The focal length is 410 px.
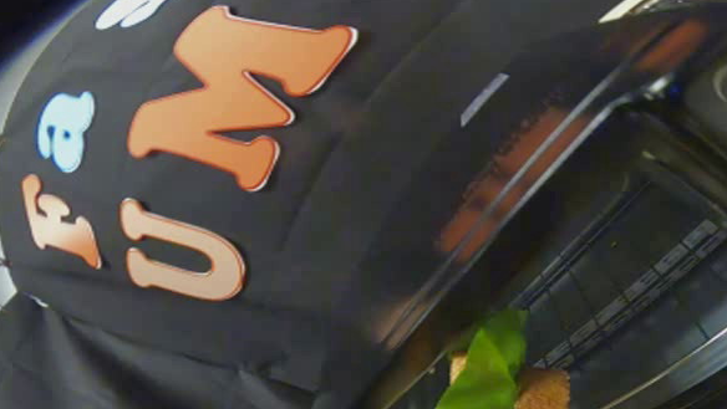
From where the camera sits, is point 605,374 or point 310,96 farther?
point 310,96

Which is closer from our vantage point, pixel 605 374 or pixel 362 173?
pixel 605 374

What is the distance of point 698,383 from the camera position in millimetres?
128

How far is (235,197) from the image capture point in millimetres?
658

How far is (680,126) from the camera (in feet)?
0.216

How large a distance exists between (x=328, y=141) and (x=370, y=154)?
0.217ft

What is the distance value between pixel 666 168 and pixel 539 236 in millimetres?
37

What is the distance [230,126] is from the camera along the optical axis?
1.945 feet

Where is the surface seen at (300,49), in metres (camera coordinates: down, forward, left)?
(-0.247, 0.525, 0.103)

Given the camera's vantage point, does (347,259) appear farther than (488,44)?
Yes

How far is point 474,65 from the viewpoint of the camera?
49.6 cm

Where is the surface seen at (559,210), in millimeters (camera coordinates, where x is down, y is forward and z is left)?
(0, 87, -45)

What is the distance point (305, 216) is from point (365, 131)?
0.618 feet

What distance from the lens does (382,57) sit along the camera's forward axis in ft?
1.695

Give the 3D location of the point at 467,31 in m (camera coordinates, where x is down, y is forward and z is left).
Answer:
(-0.263, 0.478, -0.109)

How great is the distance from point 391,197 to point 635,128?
0.548 m

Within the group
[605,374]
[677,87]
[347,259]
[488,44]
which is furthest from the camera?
[347,259]

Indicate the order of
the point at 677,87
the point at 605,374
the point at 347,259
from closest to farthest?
1. the point at 677,87
2. the point at 605,374
3. the point at 347,259

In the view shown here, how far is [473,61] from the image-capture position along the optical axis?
1.623ft

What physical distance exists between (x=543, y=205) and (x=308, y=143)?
53.1 cm

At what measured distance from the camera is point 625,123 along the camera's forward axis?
72mm

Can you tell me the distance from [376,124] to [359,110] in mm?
35

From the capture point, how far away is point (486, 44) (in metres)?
0.481
